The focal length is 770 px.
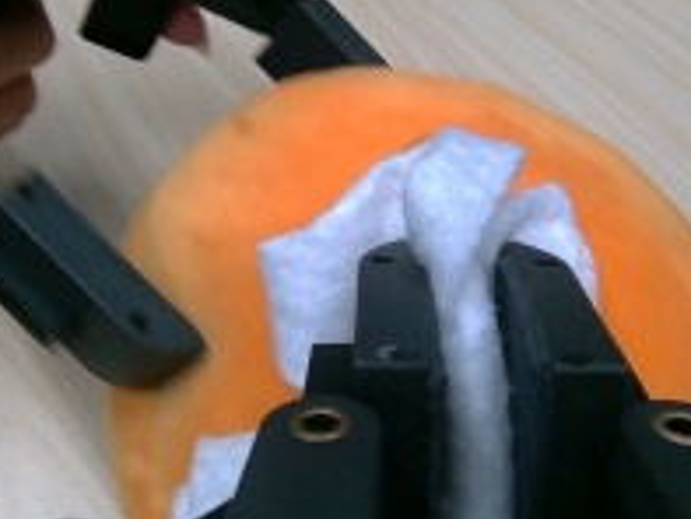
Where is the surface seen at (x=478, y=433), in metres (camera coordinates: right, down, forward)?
(0.015, 0.019, 0.085)

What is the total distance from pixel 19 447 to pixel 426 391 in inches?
6.41

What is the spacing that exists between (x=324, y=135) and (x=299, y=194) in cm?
1.2

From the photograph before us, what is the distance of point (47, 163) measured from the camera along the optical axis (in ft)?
0.875

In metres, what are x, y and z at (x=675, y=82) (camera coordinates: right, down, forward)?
(0.137, -0.074, 0.309)

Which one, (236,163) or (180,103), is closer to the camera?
(236,163)

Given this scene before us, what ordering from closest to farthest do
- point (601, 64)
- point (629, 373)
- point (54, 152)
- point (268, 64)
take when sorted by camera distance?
point (629, 373), point (268, 64), point (54, 152), point (601, 64)

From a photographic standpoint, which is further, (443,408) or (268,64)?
(268,64)

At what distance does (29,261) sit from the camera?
123 millimetres

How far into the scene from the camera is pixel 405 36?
0.320m

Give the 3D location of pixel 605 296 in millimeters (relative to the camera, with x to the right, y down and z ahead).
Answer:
(38, 5, 111)

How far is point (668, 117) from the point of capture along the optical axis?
294mm

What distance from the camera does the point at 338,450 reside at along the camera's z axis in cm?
6.5

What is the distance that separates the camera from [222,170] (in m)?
0.119

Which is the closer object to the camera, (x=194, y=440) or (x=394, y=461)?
(x=394, y=461)

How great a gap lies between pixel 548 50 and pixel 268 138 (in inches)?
9.06

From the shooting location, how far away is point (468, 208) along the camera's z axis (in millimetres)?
100

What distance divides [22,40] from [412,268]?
0.124m

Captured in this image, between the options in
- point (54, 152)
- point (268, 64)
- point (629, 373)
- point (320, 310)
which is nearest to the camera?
point (629, 373)

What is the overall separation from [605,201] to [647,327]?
0.079ft

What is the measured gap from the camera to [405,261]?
95mm

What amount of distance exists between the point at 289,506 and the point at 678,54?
12.56 inches

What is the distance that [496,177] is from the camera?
0.347ft
